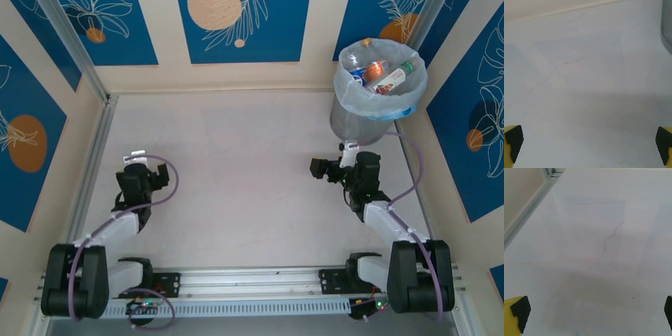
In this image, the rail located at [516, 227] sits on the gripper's left.
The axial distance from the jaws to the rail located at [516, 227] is 228mm.
